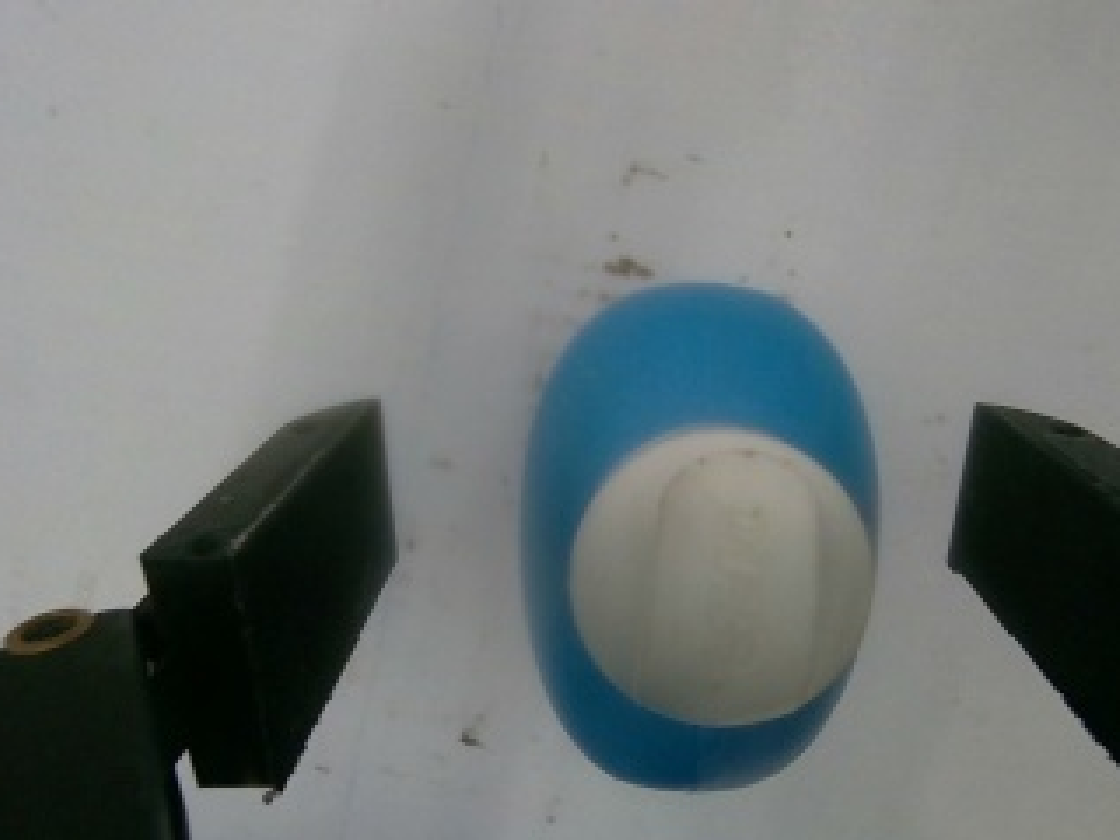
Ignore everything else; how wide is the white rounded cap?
approximately 0.033 m
